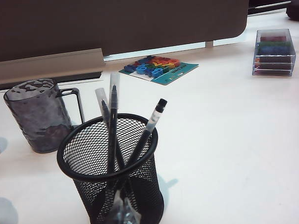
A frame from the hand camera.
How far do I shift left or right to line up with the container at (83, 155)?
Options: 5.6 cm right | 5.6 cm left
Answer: 5.6 cm left
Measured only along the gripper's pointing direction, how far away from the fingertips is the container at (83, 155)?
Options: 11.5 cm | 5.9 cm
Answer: 11.5 cm
